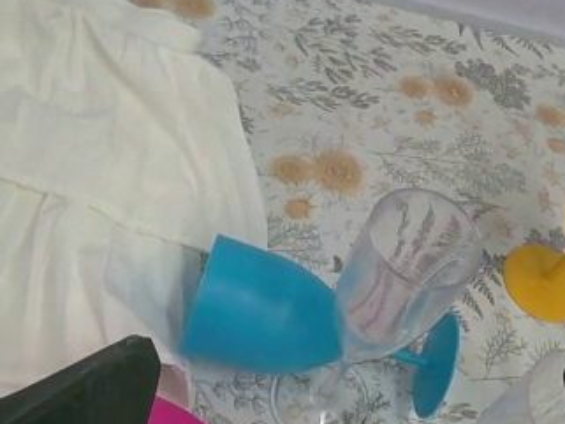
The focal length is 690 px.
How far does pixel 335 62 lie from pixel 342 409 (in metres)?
0.341

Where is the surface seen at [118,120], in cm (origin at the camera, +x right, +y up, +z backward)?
(-11.4, 6.4, -50.9)

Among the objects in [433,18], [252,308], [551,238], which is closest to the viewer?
[252,308]

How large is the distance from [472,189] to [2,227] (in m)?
0.376

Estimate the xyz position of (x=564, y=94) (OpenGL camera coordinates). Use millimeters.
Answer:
(298, 126, -705)

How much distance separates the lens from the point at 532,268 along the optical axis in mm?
557

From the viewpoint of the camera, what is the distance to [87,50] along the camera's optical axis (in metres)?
0.532

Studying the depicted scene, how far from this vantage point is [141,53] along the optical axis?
1.738ft

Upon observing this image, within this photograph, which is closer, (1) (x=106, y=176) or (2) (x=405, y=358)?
(2) (x=405, y=358)

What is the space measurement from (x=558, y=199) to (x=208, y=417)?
0.380 metres

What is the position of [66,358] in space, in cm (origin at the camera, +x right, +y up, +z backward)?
(-12.5, -8.6, -41.1)

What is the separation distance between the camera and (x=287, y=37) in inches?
26.30

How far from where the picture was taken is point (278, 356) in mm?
422

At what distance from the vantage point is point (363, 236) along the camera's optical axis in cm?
30.0

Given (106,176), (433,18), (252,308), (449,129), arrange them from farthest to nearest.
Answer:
(433,18) → (449,129) → (106,176) → (252,308)

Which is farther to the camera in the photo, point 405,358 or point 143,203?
point 143,203

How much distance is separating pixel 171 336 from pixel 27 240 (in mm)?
106

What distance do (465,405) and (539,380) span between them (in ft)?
0.739

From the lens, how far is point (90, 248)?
443mm

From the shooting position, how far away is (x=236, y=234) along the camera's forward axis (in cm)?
51.2

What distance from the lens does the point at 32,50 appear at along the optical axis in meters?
0.527

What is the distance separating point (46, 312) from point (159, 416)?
0.103 m

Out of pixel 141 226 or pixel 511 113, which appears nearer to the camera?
pixel 141 226
